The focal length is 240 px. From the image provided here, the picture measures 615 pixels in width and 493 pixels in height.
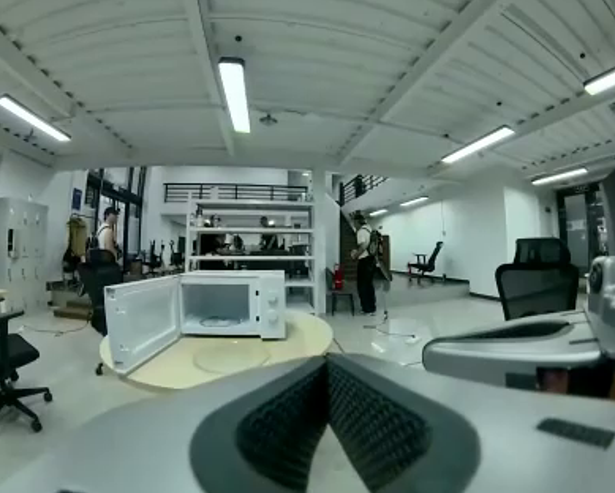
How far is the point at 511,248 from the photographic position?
3.832 m

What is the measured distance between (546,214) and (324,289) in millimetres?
5408

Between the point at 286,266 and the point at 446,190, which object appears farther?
the point at 446,190

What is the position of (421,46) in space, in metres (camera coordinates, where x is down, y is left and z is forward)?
(-1.804, -0.999, 1.607)

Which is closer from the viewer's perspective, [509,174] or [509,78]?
[509,78]

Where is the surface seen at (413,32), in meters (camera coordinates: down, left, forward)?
(-1.803, -0.862, 1.462)

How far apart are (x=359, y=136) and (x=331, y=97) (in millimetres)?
981

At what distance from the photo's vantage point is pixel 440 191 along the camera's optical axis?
5.195 meters

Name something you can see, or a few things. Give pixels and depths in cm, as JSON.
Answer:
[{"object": "microwave", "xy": [215, 304], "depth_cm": 114.0}]

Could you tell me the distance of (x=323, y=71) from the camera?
2.090 m

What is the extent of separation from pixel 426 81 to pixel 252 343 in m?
2.653

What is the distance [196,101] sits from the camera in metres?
2.501

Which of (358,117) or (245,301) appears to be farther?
(358,117)

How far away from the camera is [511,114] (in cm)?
234.4

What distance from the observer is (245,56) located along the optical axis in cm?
184.3

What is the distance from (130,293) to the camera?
609 millimetres

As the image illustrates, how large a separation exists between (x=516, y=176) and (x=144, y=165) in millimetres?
7376

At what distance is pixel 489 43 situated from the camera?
53.92 inches
